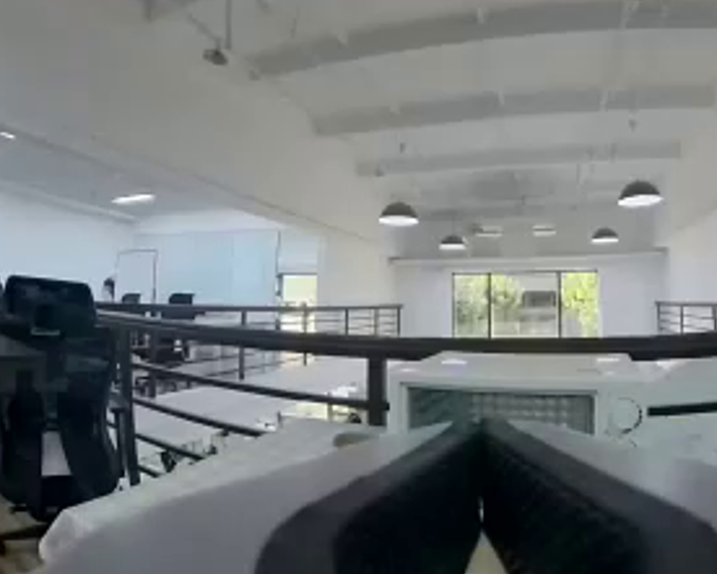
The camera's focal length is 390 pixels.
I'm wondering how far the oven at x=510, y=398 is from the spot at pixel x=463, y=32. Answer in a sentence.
I get 3.63 m.
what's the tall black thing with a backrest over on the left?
an office chair
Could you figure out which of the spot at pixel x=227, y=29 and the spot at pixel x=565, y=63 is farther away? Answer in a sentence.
The spot at pixel x=565, y=63 is further.
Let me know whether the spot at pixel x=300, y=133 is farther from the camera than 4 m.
yep
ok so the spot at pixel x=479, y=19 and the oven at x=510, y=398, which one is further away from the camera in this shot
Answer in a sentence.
The spot at pixel x=479, y=19 is further.
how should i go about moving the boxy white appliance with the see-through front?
unplug it, then lift with both hands from underneath
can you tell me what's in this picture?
it's a bright, white loft-style office seen over a dark gripper, with a white microwave-like appliance in front of a black railing, an office chair on the left and dome lamps hanging from the ceiling.
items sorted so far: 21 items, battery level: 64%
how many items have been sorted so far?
21 items have been sorted so far.
